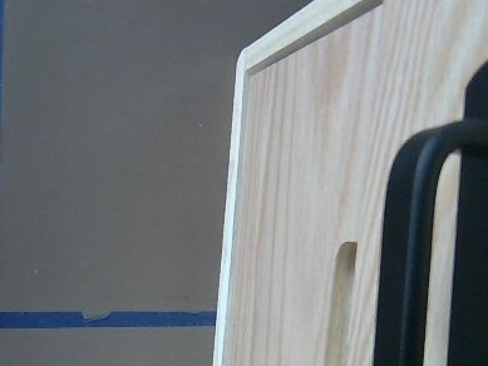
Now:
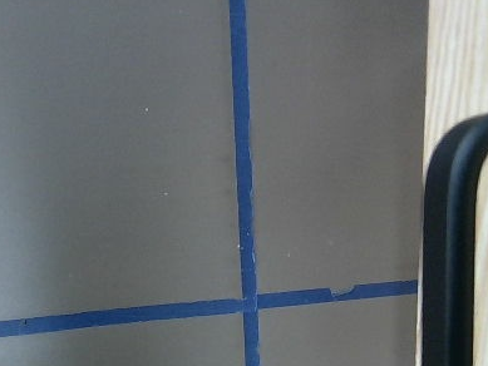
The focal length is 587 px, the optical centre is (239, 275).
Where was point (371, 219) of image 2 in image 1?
[133, 244]
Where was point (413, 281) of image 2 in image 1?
[180, 313]
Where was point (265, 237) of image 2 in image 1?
[9, 249]
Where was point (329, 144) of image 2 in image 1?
[89, 159]
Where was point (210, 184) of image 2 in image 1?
out of view
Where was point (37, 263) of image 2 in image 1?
out of view
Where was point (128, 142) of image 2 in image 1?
out of view
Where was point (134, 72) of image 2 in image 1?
out of view
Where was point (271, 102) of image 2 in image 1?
[26, 105]
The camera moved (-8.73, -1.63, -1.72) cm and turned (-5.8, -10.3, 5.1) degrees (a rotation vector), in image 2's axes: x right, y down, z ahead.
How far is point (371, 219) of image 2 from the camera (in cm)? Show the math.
Same point in image 1: (133, 244)
Lens distortion: small
Corrected for the turn = (133, 244) rotated by (5.8, 10.3, -5.1) degrees = (234, 190)
Parallax in x = 234 − 371 = -137 px
Pixels from centre = 234 − 239 = -5 px
Depth = (focal length × move right − pixels from centre × move ahead) / parallax = (587 × (-8.73) − (-5) × (-1.72)) / (-137) = (-5124.51 − 8.6) / (-137) = -5133.11 / (-137) = 37.5 cm
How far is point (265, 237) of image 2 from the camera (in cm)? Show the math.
Same point in image 1: (9, 249)
Lens distortion: small
Corrected for the turn = (9, 249) rotated by (5.8, 10.3, -5.1) degrees = (119, 207)
Parallax in x = 119 − 265 = -146 px
Pixels from centre = 119 − 239 = -120 px
Depth = (focal length × move right − pixels from centre × move ahead) / parallax = (587 × (-8.73) − (-120) × (-1.72)) / (-146) = (-5124.51 − 206.4) / (-146) = -5330.91 / (-146) = 36.5 cm
